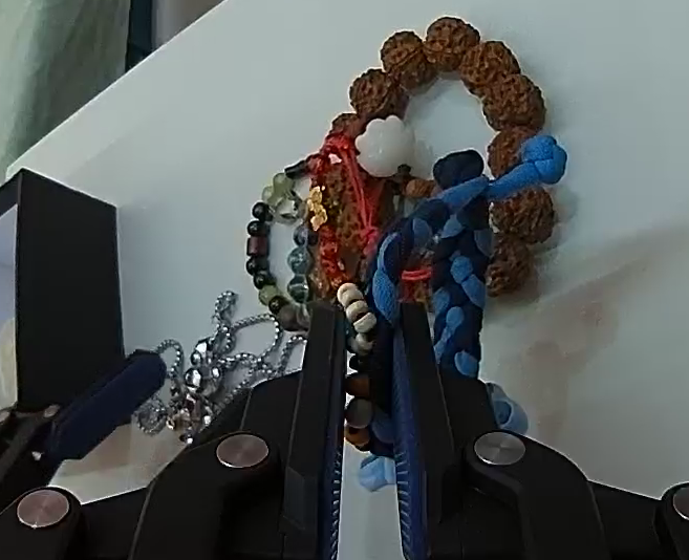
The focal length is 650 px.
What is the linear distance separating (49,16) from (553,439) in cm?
53.7

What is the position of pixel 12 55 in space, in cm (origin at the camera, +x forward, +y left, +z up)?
(48.7, 29.4, 18.4)

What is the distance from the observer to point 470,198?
0.434 feet

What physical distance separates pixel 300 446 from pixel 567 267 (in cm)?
12.0

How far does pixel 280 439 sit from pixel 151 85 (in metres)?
0.285

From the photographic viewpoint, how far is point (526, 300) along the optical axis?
0.186m

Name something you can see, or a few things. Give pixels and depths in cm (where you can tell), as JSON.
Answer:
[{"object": "blue braided bracelet", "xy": [456, 244]}, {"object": "white table", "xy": [666, 68], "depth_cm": 16.9}]

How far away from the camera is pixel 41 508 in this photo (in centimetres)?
7.1

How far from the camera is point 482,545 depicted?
0.235 feet

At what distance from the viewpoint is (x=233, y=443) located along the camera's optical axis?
0.085 meters

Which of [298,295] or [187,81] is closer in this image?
[298,295]

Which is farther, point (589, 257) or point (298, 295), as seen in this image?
point (298, 295)

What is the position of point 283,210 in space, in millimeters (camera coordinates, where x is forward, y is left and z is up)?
(252, 24, 27)

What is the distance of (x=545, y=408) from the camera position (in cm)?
17.7

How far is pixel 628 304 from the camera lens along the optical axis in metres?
0.167

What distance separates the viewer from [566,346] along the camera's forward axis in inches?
6.95

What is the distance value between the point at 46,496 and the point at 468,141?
172 mm

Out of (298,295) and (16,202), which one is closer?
(298,295)
